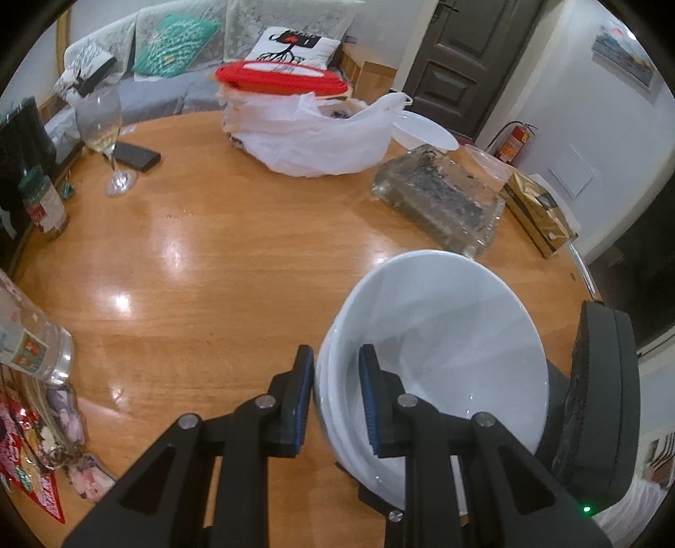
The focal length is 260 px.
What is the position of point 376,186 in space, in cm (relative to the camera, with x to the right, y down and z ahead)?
(4.6, -11.5, 28.1)

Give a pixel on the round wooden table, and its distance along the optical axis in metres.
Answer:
(220, 269), 0.206 metres

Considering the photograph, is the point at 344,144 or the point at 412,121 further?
the point at 412,121

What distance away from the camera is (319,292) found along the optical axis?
0.709ft

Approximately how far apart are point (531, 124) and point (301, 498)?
2379 millimetres

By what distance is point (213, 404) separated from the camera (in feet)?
0.500

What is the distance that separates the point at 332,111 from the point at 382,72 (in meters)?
0.664

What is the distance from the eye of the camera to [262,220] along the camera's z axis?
0.795 ft

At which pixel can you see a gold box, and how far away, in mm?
(536, 210), 328 mm

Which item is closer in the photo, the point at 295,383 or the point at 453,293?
the point at 295,383

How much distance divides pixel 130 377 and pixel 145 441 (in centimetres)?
5.1

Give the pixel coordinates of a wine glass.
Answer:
[103,138]

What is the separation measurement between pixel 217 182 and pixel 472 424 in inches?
12.21

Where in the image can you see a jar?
(44, 206)

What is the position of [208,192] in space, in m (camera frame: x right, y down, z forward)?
(-0.142, -0.103, 0.248)

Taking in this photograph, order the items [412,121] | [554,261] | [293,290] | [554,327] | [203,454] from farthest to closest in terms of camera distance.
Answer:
[412,121] → [554,261] → [554,327] → [293,290] → [203,454]

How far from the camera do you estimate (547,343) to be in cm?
24.7

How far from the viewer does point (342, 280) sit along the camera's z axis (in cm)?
22.7

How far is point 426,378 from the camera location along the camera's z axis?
0.540 feet

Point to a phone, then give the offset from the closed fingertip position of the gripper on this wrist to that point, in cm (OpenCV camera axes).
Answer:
(134, 154), offset (-28.5, -22.0, 11.6)

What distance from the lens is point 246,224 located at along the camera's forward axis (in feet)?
0.773

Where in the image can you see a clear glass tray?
[438,198]

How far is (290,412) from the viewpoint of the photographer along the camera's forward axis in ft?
0.250
